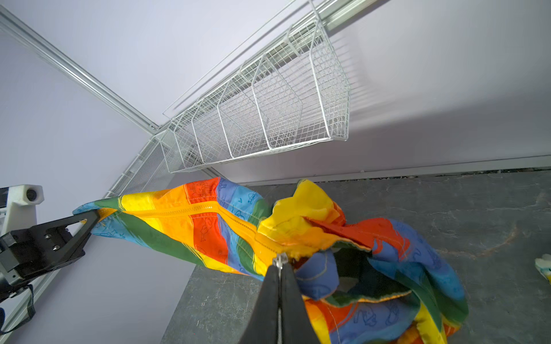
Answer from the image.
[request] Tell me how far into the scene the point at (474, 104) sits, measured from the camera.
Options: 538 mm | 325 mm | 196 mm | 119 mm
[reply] 325 mm
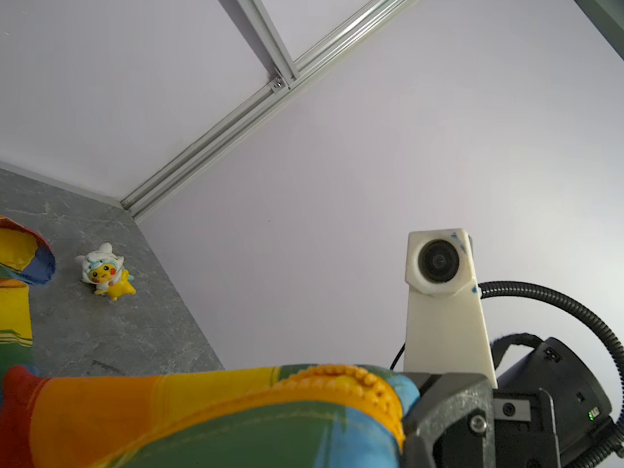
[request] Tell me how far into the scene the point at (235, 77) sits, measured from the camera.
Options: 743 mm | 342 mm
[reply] 743 mm
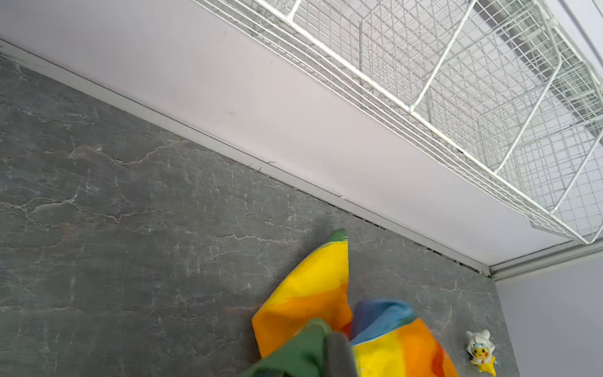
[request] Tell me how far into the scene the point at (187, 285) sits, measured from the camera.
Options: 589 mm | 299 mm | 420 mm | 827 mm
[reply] 420 mm
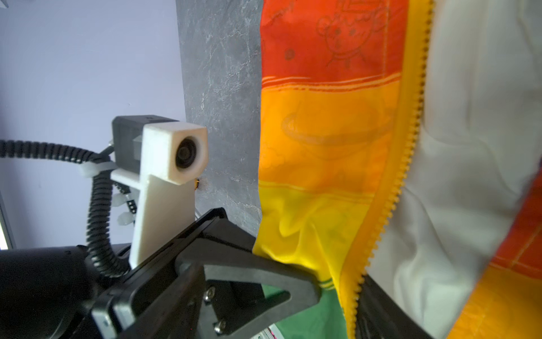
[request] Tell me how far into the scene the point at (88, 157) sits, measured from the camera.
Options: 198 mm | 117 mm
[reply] 117 mm
